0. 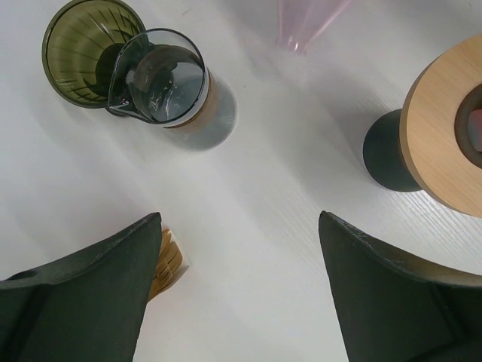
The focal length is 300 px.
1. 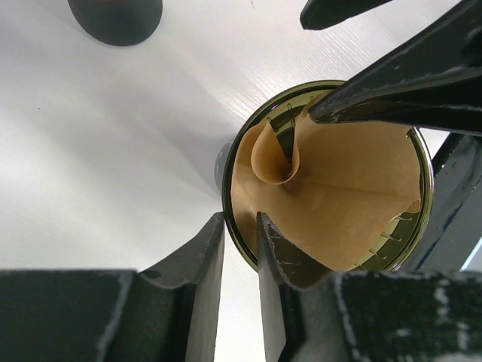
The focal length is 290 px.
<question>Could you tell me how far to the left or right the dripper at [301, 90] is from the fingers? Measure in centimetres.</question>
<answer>Right: 3.3 centimeters</answer>
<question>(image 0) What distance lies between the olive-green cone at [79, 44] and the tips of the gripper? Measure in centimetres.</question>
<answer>About 27.2 centimeters</answer>
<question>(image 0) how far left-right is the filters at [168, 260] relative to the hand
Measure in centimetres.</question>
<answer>Left: 7.8 centimeters</answer>
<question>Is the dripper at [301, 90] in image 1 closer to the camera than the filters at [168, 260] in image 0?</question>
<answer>Yep</answer>
